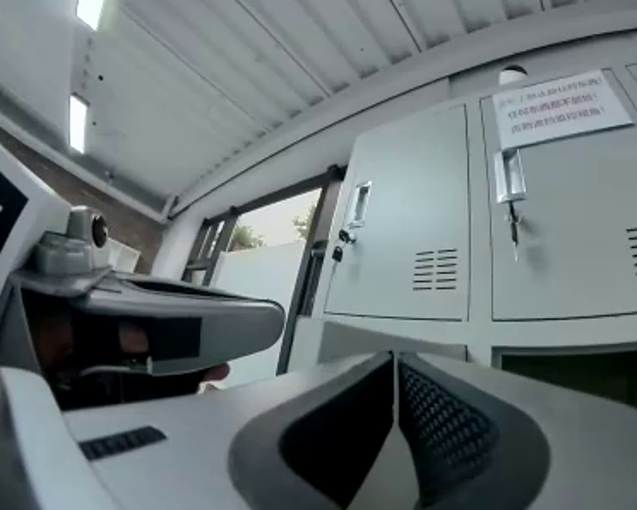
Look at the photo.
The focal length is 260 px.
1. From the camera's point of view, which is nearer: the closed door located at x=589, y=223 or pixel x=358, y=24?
The closed door located at x=589, y=223.
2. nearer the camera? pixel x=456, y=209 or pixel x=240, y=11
Pixel x=456, y=209.
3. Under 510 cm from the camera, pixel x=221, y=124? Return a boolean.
True
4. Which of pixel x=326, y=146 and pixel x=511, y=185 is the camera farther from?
Pixel x=326, y=146.
